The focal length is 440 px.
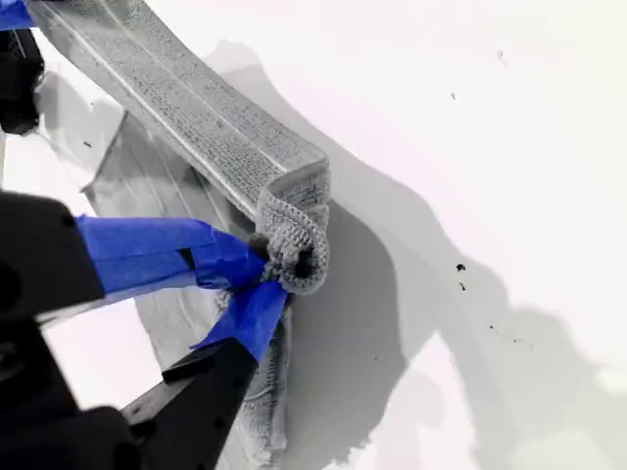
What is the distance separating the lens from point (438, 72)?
172 millimetres

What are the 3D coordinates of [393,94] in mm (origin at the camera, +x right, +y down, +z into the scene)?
(32, -58, 184)

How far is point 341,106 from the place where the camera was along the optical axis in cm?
20.1

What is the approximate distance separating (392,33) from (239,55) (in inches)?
3.76

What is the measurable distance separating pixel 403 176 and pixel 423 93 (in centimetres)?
3.4

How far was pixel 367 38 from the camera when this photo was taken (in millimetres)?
190

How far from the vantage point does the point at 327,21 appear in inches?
7.98

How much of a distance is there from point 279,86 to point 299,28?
0.028 meters

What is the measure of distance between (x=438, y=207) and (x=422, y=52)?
61 millimetres

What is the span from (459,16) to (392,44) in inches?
1.12

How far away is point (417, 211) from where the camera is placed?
18.3 centimetres

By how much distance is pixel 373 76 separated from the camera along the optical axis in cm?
18.9

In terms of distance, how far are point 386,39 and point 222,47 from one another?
0.107m

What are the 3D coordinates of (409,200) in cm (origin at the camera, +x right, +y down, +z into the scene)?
(3.9, -1.4, 18.4)

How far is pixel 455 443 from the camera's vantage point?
182 millimetres

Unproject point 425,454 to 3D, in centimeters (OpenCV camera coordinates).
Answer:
(4.7, 9.5, 19.1)

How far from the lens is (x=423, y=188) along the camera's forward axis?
18.0 cm

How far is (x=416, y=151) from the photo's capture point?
0.590 ft
